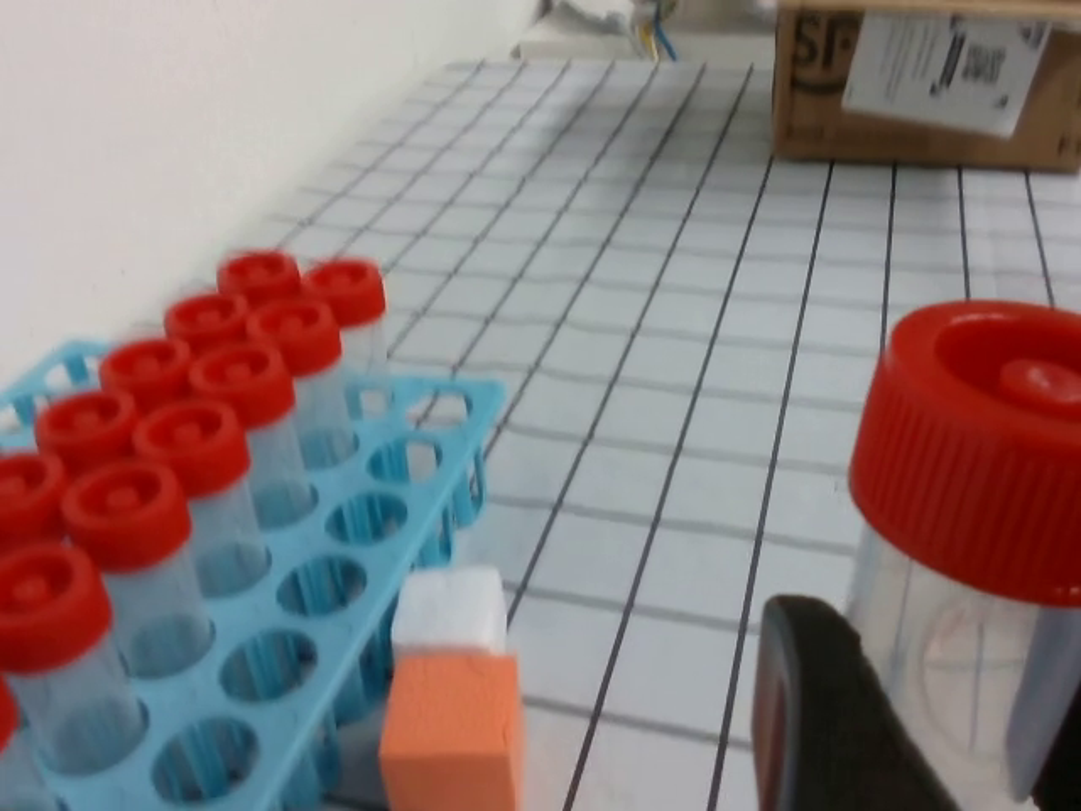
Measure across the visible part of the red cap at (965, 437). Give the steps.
Actual size ≈ 3.1 cm
Edge pixels: (965, 303), (965, 583)
Size in the image = 583 - 303 = 280 px
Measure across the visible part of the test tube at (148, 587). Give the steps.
Actual size ≈ 6.3 cm
Edge pixels: (111, 463), (174, 674)
Size in the image = √((174 - 111)² + (674 - 463)²) = 220 px
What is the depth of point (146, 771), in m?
0.262
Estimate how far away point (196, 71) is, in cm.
62.6
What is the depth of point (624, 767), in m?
0.310
